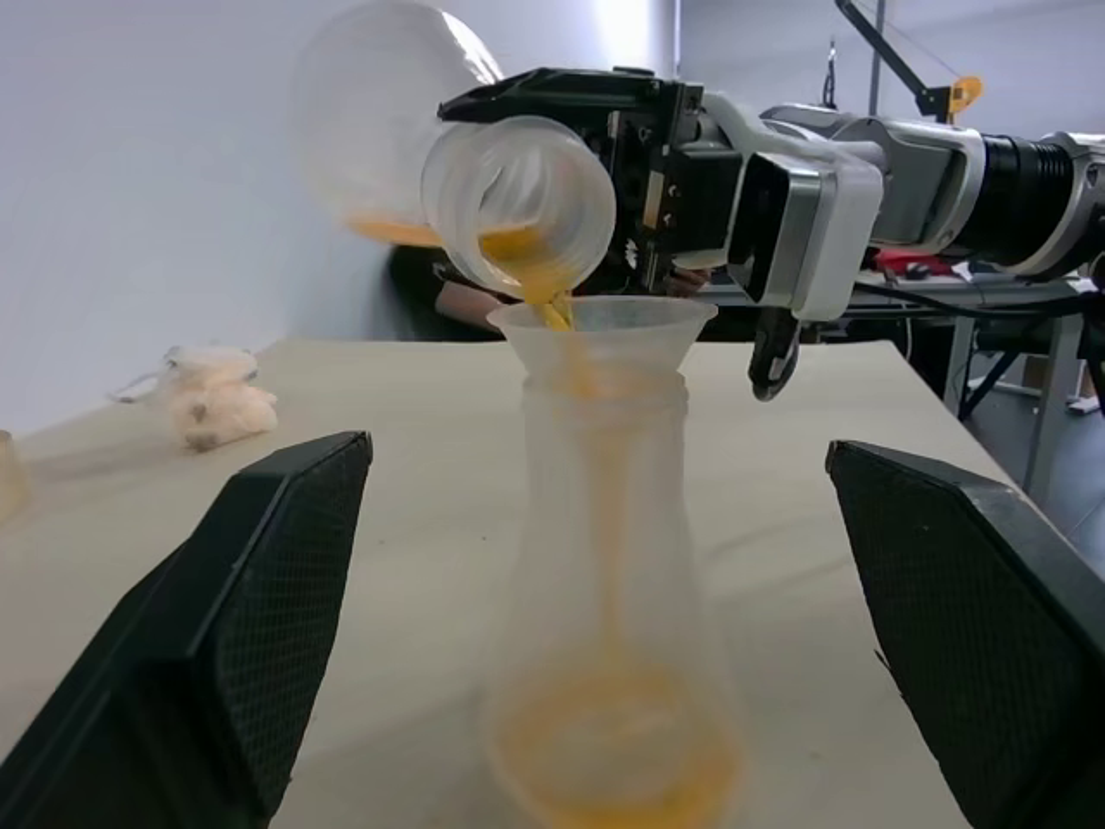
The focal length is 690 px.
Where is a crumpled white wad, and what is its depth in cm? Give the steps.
Location: (214, 406)
Edges: (177, 348), (210, 450)
Size in pixels = sqrt((210 - 177)^2 + (450 - 348)^2) = 107 px
Physical size: about 9.0 cm
Depth = focal length * physical size / size in pixels = 690 * 9.0 / 107 = 58.0 cm
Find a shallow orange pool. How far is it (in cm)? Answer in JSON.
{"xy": [613, 767], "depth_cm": 22.6}
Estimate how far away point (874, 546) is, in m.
0.09
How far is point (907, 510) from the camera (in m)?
0.08
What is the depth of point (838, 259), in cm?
20.0
